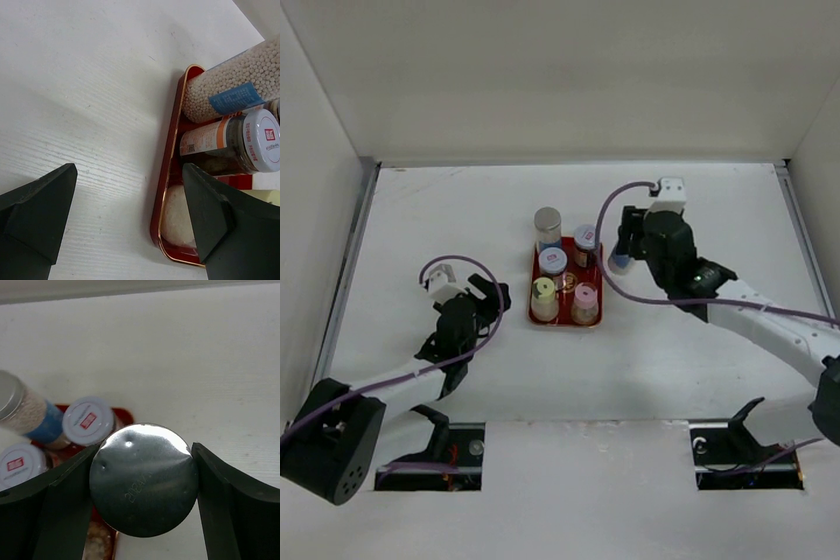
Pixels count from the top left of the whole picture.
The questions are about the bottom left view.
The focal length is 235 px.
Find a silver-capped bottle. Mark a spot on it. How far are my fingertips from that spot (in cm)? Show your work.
Where the fingertips would meet: at (145, 449), depth: about 14.9 cm
Silver-capped bottle: at (140, 479), depth: about 11.6 cm
Ahead = object depth - fingertip depth = 11.6 - 14.9 = -3.3 cm
Right of the fingertips: about -0.1 cm
Down from the fingertips: about 1.1 cm
Distance = sqrt(ahead^2 + right^2 + down^2) = sqrt((-3.3)^2 + (-0.1)^2 + 1.1^2) = 3.5 cm
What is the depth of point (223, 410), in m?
0.36
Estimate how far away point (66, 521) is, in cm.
9.4
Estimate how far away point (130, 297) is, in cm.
47.5
